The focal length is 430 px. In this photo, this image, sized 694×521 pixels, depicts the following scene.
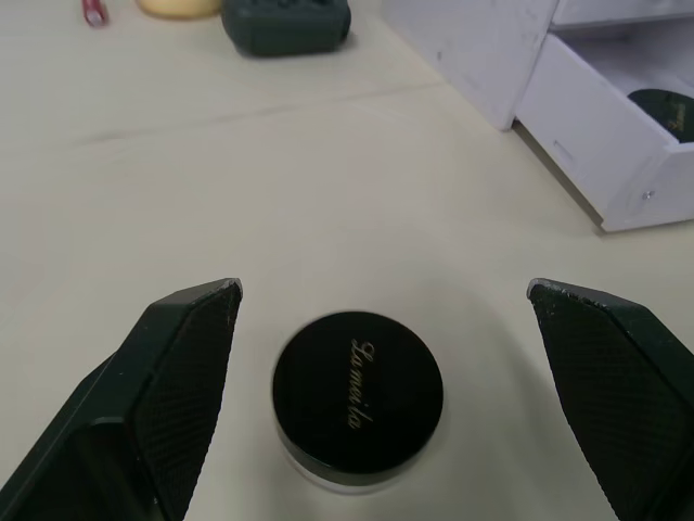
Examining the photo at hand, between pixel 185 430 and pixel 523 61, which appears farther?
pixel 523 61

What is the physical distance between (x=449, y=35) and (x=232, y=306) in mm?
281

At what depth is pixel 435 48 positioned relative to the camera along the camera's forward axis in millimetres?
318

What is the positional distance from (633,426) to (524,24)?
0.239 metres

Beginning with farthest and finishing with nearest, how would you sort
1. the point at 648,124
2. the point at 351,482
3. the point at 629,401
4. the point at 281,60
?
1. the point at 281,60
2. the point at 648,124
3. the point at 351,482
4. the point at 629,401

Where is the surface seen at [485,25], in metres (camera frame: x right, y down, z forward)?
(0.086, -0.144, 0.263)

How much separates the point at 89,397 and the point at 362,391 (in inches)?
3.37

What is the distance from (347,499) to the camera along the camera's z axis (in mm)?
133

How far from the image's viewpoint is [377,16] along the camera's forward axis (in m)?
0.384

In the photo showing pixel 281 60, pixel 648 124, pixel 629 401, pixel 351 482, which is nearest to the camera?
pixel 629 401

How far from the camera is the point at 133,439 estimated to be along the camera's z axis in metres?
0.056

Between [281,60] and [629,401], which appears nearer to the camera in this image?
[629,401]

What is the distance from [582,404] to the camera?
0.260ft

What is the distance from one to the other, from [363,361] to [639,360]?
0.083 meters

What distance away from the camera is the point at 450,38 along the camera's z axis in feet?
0.980

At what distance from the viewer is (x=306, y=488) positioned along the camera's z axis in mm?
133

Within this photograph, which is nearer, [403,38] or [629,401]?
[629,401]

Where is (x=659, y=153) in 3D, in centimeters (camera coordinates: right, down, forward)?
(14.0, -4.6, 18.9)

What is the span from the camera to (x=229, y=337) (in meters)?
0.093

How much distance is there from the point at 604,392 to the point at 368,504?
8.9 cm

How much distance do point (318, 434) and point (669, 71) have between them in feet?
1.114

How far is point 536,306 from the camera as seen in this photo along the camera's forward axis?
10.0 cm

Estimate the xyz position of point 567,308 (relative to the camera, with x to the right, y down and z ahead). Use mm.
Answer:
(45, 10, 86)
